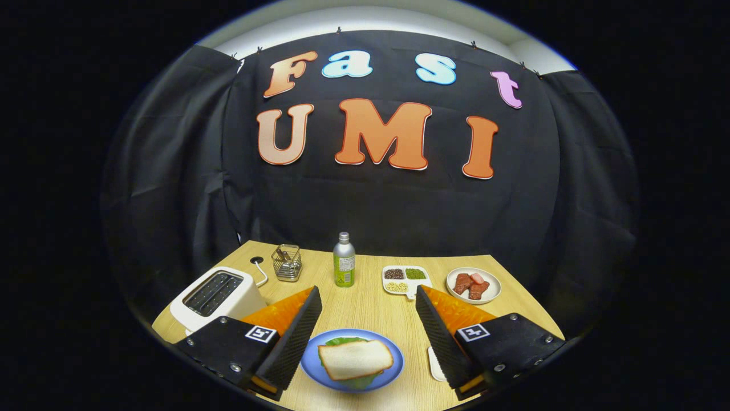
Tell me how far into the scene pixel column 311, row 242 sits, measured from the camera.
85.5 centimetres

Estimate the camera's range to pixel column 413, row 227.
76.1 centimetres

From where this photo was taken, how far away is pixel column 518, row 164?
61.2 centimetres

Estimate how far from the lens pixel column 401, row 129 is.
63.0 centimetres

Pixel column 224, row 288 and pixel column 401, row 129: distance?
75.9 centimetres

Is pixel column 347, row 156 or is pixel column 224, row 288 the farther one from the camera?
pixel column 347, row 156

